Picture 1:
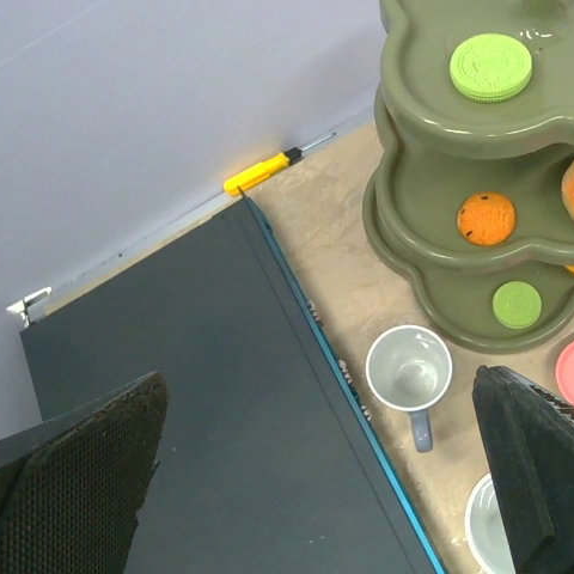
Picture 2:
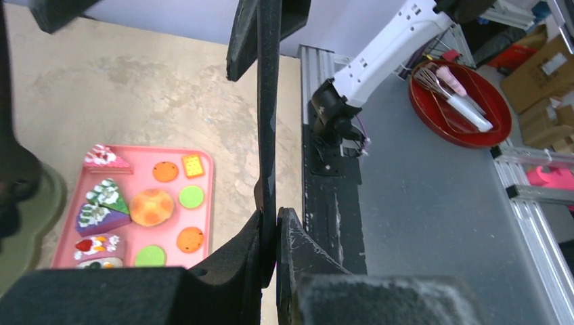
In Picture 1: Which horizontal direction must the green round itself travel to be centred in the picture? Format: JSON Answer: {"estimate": "left"}
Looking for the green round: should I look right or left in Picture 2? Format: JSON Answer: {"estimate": "left"}
